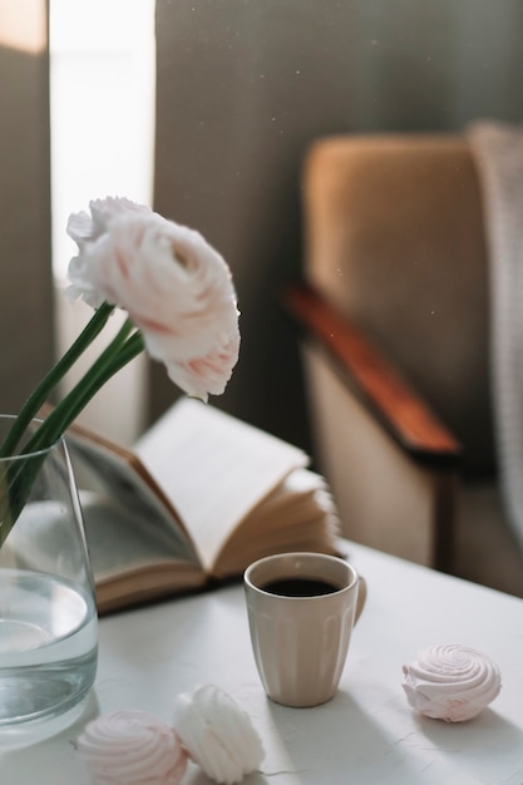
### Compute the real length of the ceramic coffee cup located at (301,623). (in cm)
9.3

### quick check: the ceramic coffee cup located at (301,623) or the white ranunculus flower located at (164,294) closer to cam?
white ranunculus flower

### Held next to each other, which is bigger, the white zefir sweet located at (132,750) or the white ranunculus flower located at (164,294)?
white ranunculus flower

